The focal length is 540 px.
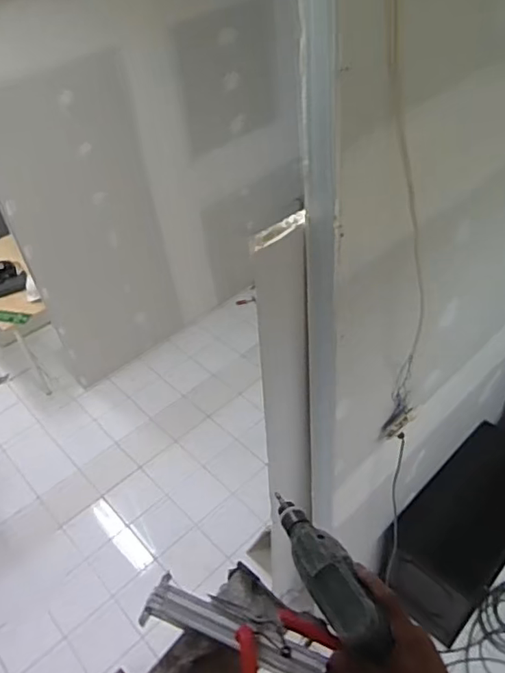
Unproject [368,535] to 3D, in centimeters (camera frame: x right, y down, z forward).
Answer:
(47.7, 81.3, 218.1)

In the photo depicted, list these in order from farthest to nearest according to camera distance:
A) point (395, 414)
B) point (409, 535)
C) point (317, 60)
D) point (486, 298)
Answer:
point (409, 535) > point (486, 298) > point (395, 414) > point (317, 60)

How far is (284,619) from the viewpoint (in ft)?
1.99

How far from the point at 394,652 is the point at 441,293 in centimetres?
175.0

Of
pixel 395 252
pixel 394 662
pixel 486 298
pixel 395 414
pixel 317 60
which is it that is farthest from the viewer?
pixel 486 298

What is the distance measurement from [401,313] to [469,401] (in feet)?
4.44

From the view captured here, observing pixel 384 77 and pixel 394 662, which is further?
pixel 384 77

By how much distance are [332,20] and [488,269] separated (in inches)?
59.08

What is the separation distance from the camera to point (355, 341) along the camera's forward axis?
143.9 cm

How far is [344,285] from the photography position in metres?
1.27

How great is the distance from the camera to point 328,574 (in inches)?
22.84

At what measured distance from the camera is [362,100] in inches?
40.71

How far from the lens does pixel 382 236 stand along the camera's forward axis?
1.24 meters

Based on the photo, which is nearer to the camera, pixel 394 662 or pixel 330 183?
pixel 394 662

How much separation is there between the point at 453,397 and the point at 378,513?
0.63 m

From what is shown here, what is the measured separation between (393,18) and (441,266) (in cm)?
117.8

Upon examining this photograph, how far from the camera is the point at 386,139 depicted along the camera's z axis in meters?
1.12

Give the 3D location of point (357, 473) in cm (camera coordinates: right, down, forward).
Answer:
(38.2, 49.8, 194.1)

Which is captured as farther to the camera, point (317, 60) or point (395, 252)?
point (395, 252)

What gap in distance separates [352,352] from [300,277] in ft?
0.89

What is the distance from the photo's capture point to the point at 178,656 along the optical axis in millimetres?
608

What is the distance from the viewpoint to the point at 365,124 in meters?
1.07

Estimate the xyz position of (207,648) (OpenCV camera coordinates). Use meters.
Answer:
(-0.052, 0.358, 0.612)
